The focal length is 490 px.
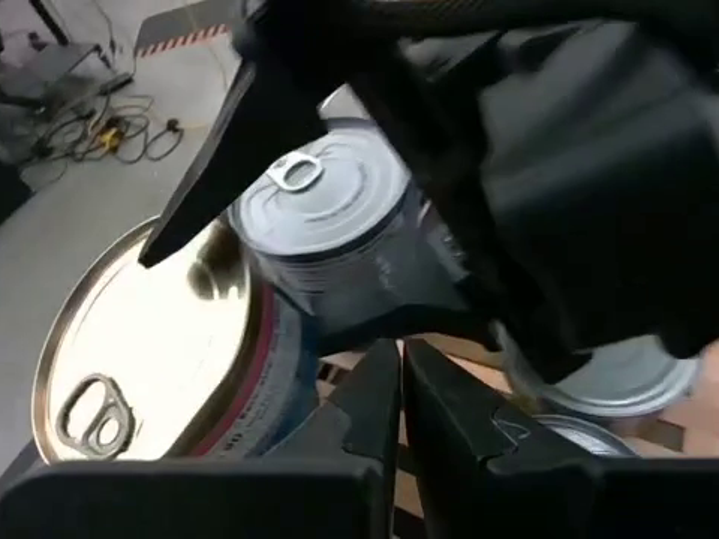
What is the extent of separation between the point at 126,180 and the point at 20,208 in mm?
531

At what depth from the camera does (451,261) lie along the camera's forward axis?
0.168 meters

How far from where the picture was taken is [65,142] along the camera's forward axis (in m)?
2.496

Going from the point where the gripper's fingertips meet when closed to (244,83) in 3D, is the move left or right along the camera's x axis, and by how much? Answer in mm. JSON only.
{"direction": "left", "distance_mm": 35}

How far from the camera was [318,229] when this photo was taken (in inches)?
8.11

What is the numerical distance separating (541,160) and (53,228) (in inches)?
95.81

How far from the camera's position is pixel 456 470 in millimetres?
67

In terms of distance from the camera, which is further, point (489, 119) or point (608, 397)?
point (608, 397)

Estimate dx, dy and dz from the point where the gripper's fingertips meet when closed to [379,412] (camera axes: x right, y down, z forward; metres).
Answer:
(-0.006, 0.000, -0.040)

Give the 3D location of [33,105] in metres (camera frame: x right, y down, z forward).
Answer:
(-1.807, -0.910, 2.660)

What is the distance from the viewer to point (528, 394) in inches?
8.79

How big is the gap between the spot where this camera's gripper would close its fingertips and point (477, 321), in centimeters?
5.3

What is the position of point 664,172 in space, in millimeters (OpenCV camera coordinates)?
(50, -16, 79)

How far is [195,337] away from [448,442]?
103 mm

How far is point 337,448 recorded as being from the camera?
0.059 meters

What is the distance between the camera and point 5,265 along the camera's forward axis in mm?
2009

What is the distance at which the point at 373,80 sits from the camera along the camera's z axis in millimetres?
119

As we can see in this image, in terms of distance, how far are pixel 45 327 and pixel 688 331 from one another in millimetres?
2073

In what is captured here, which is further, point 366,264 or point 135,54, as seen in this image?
point 135,54

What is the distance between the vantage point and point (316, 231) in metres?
0.206

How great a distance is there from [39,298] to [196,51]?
1675 millimetres

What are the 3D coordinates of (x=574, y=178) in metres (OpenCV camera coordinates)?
(0.038, -0.016, 0.086)

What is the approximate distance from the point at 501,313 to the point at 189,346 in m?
0.099

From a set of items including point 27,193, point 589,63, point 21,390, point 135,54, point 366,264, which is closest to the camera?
point 589,63

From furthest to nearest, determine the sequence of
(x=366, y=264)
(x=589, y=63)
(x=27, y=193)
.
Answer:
(x=27, y=193) > (x=366, y=264) > (x=589, y=63)

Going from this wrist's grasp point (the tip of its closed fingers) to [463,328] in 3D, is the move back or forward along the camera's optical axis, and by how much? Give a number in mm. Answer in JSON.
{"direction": "forward", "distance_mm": 51}

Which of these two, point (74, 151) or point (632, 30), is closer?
point (632, 30)
